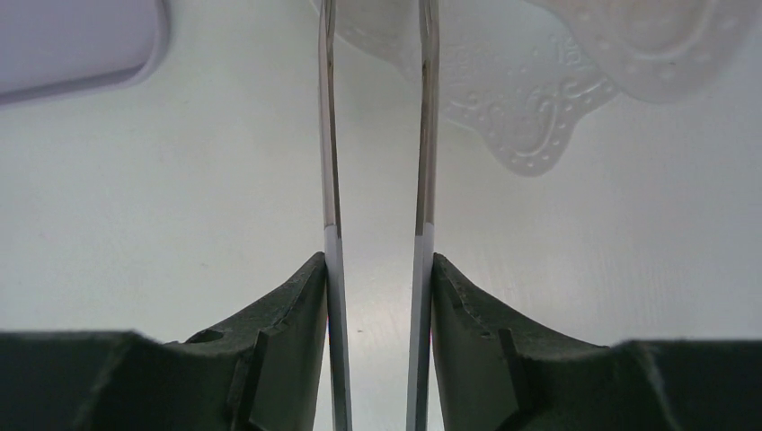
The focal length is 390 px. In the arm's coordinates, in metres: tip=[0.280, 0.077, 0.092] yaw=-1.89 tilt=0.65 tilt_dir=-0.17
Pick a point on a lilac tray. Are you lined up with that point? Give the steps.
Lilac tray: at (80, 45)
Where the gripper would land if lowered vertically: (397, 209)
Offset right in the picture: about -0.191 m
Offset up in the picture: about 0.095 m
Picture right, in the arm's axes = (cos(yaw), sin(yaw)) = (cos(-1.89), sin(-1.89)) = (-0.314, -0.949)
Picture up, in the arm's axes = (-sin(yaw), cos(yaw)) = (0.949, -0.314)
Move = offset right * picture right + offset up * picture up = -0.191 * (-0.314, -0.949) + 0.095 * (0.949, -0.314) = (0.150, 0.151) m
Target = tip + move = (0.280, 0.077) + (0.150, 0.151) = (0.430, 0.228) m
Length of the move = sqrt(0.150^2 + 0.151^2) = 0.213 m
Lined up (within 0.02 m)? 0.213 >= 0.02, so no
